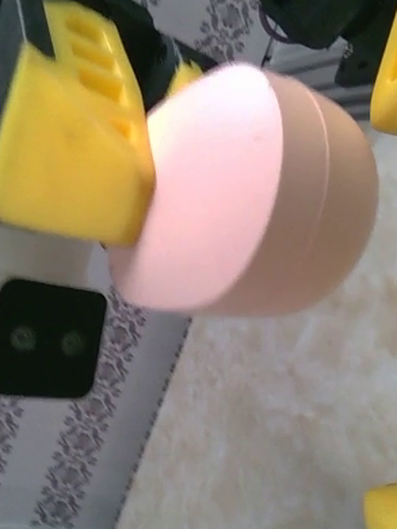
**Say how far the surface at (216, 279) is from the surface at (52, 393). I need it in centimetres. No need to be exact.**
12

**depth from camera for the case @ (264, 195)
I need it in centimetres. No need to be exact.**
7

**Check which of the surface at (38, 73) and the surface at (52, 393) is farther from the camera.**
surface at (52, 393)

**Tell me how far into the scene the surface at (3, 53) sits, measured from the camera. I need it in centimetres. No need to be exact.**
11

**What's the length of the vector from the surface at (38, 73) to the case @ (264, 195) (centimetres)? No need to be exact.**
5

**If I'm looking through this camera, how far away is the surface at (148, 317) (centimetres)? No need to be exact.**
80

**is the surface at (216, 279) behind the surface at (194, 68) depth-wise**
No

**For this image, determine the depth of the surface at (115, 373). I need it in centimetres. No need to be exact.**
80

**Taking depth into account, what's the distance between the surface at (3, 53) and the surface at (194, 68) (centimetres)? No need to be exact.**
6

